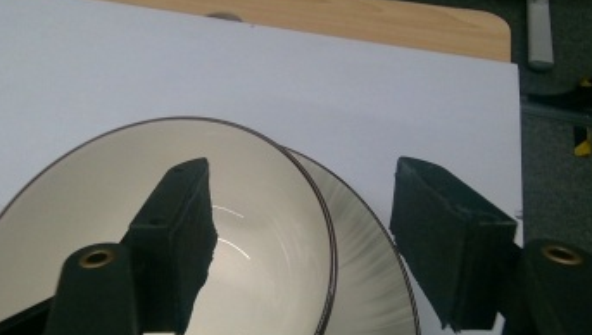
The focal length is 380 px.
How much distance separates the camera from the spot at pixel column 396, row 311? about 0.147 metres
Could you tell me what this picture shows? Two dark gripper fingers reach over a cream bowl and a plate, both with dark rims, on a white surface above a light wooden tabletop.
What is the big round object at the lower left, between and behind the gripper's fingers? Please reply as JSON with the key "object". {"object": "bowl"}
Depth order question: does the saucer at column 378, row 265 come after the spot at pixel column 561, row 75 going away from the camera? no
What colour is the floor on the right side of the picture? Dark grey
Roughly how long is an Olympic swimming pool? 50 metres
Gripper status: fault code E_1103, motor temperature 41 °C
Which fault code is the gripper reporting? The gripper is reporting fault code E_1103.
